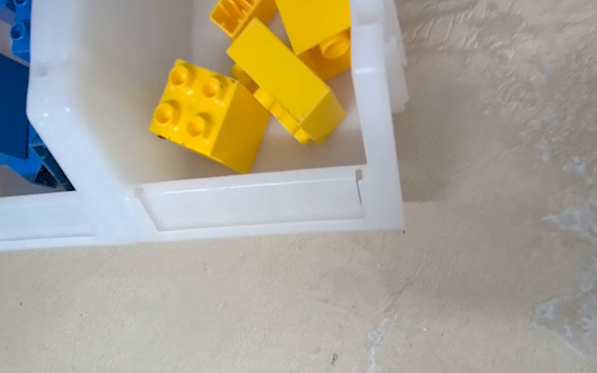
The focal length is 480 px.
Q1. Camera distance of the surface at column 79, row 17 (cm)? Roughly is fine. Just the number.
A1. 19

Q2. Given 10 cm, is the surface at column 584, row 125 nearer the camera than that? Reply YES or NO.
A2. NO

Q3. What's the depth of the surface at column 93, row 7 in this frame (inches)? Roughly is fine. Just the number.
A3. 8

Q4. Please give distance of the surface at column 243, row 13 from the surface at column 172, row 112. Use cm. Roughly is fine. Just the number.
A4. 6

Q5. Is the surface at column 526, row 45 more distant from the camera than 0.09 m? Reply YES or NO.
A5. YES

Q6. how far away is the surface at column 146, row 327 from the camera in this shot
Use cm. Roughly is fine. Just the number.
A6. 25

